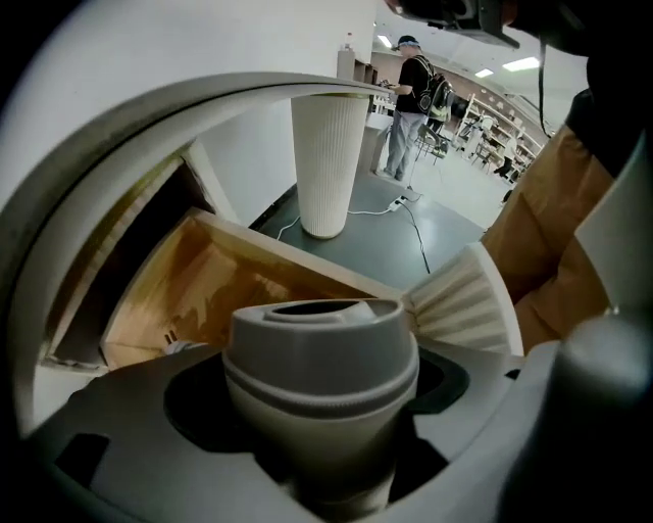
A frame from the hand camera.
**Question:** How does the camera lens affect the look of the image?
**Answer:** wide fisheye distortion with dark corners

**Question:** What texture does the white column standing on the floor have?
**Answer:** vertical ribs

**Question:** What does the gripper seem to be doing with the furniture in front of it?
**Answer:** opening or closing a drawer

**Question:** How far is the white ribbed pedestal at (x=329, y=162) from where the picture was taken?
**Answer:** About 493 millimetres

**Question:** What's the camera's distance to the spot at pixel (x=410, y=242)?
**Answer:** About 886 millimetres

